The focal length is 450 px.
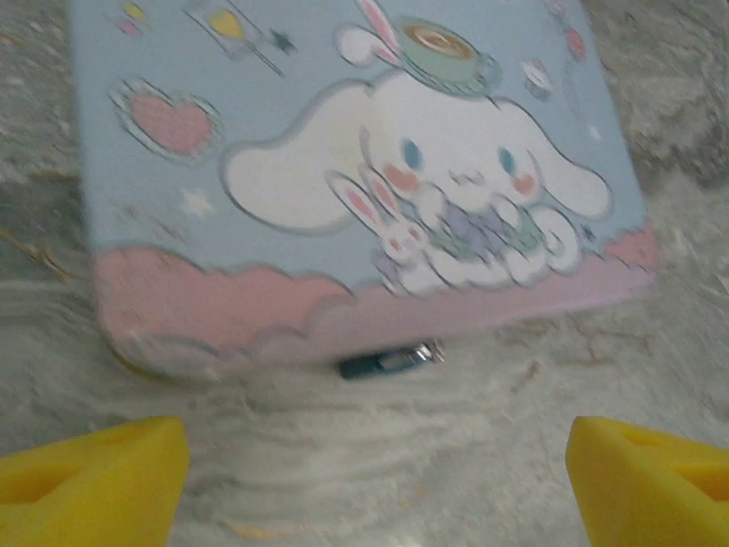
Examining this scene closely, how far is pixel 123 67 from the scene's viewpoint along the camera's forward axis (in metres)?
0.08

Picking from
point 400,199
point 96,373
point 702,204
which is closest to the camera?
point 400,199

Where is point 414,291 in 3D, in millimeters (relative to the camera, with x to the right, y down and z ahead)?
(10, 4, 104)

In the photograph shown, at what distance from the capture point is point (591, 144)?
0.508ft

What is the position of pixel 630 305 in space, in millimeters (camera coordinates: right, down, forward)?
(158, 19, 268)

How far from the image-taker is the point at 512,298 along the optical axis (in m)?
0.12

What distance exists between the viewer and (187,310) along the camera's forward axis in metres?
0.08

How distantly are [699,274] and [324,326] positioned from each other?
335 mm

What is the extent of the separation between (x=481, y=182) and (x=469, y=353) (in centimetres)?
10.0

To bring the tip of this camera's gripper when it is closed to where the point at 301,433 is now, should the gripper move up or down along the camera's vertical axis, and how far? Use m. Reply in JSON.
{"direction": "down", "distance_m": 0.021}

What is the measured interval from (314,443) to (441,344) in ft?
0.23

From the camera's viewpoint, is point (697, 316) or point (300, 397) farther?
point (697, 316)

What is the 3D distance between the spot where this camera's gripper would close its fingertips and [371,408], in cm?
8.2

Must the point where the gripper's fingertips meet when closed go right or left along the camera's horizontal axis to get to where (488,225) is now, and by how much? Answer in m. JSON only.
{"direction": "right", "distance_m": 0.031}

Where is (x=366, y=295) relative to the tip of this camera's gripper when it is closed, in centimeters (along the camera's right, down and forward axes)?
(-0.2, -3.0, 0.4)

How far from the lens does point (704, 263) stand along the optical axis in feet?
1.06

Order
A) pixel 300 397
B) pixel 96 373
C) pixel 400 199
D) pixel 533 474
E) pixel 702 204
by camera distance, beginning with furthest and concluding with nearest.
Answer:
1. pixel 702 204
2. pixel 533 474
3. pixel 300 397
4. pixel 96 373
5. pixel 400 199

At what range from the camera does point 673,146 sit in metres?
0.35

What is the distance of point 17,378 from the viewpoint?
0.407 ft

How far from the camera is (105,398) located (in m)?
0.13

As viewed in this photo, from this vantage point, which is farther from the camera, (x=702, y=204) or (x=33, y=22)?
(x=702, y=204)

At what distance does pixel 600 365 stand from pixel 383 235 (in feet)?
0.64

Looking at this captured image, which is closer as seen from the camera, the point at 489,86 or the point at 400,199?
the point at 400,199

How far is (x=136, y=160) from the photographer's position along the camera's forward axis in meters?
0.08

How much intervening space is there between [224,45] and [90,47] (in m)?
0.03

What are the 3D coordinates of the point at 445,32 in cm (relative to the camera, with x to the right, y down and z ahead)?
(2.3, -7.2, 13.3)

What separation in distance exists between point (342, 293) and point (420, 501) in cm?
11.8
